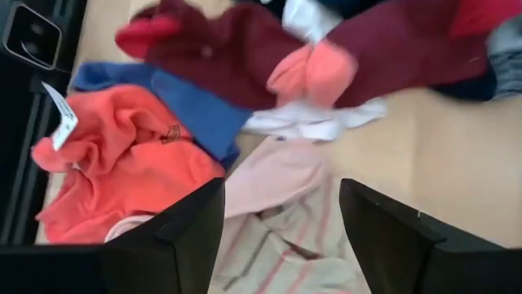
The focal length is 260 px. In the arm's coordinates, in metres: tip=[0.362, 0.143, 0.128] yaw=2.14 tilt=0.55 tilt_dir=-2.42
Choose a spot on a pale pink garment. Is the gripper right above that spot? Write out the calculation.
Pale pink garment: pixel (273, 184)
Where the gripper would land: (285, 193)
Offset right in the picture ≈ -0.009 m
Offset up in the picture ≈ 0.008 m
Picture right, in the arm's axes = (cos(yaw), sin(yaw)) = (cos(2.14), sin(2.14)) = (-0.539, 0.842)
Picture up, in the arm's axes = (-sin(yaw), cos(yaw)) = (-0.842, -0.539)
Move = offset right * picture right + offset up * picture up = -0.009 * (-0.539, 0.842) + 0.008 * (-0.842, -0.539) = (-0.002, -0.012) m
New position = tip + move = (0.362, 0.143) + (-0.002, -0.012) = (0.360, 0.131) m
Distance to move = sqrt((-0.002)^2 + (-0.012)^2) = 0.012 m
Lined up (within 0.02 m)? 0.012 < 0.02, so yes
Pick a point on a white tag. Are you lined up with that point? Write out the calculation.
White tag: pixel (64, 126)
Where the gripper would land: (285, 193)
Offset right in the picture ≈ -0.164 m
Offset up in the picture ≈ 0.048 m
Picture right, in the arm's axes = (cos(yaw), sin(yaw)) = (cos(2.14), sin(2.14)) = (-0.539, 0.842)
Picture up, in the arm's axes = (-sin(yaw), cos(yaw)) = (-0.842, -0.539)
Move = offset right * picture right + offset up * picture up = -0.164 * (-0.539, 0.842) + 0.048 * (-0.842, -0.539) = (0.048, -0.164) m
New position = tip + move = (0.362, 0.143) + (0.048, -0.164) = (0.410, -0.021) m
Distance to move = sqrt(0.048^2 + (-0.164)^2) = 0.171 m
Lined up (within 0.02 m)? 0.171 >= 0.02, so no
